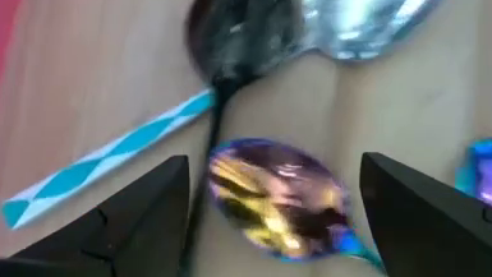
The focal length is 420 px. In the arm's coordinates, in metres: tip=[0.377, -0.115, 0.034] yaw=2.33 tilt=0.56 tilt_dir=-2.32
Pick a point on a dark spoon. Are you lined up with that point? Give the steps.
Dark spoon: at (237, 22)
Spot straight below the gripper: (270, 168)
Offset right in the picture ≈ -0.009 m
Offset up in the picture ≈ 0.051 m
Picture right, in the arm's axes = (cos(yaw), sin(yaw)) = (cos(2.33), sin(2.33)) = (-0.688, 0.725)
Picture up, in the arm's axes = (-sin(yaw), cos(yaw)) = (-0.725, -0.688)
Move = offset right * picture right + offset up * picture up = -0.009 * (-0.688, 0.725) + 0.051 * (-0.725, -0.688) = (-0.031, -0.042) m
New position = tip + move = (0.377, -0.115) + (-0.031, -0.042) = (0.346, -0.157) m
Distance to move = sqrt((-0.031)^2 + (-0.042)^2) = 0.052 m
Lined up (within 0.02 m)? 0.052 >= 0.02, so no
